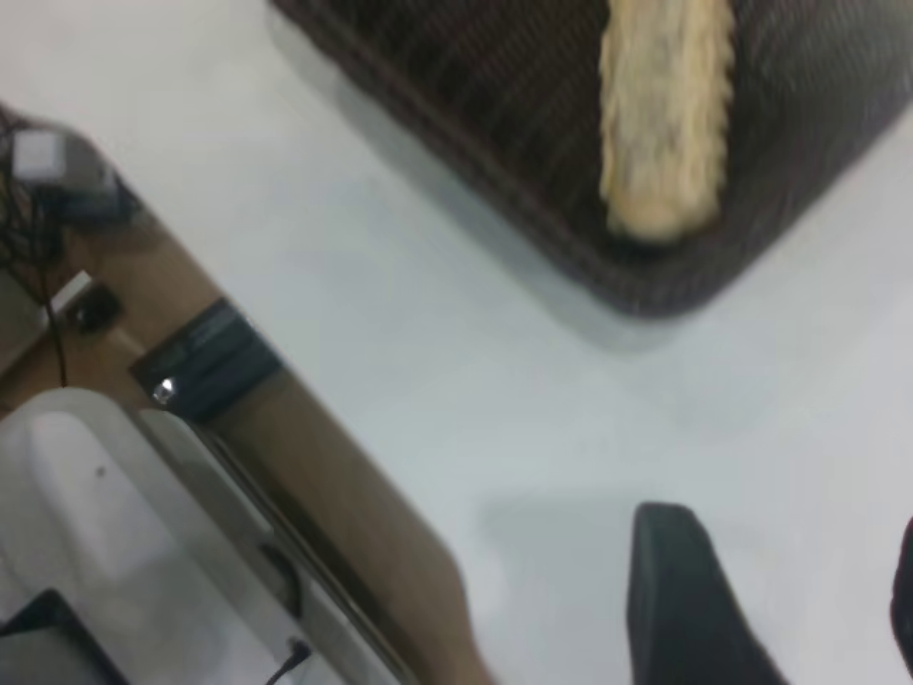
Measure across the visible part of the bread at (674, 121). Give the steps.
True size ≈ 5.9 cm
Edges: (602, 121), (726, 121)
Size in the image = 726 - 602 = 124 px
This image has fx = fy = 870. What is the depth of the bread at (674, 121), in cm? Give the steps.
Distance from the camera = focal length × true size / size in the image = 870 × 5.9 / 124 = 41.4 cm
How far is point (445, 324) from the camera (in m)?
0.46
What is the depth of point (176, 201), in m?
0.48
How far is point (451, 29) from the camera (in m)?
0.48
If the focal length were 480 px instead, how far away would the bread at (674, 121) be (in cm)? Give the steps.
Distance from the camera = focal length × true size / size in the image = 480 × 5.9 / 124 = 22.8 cm
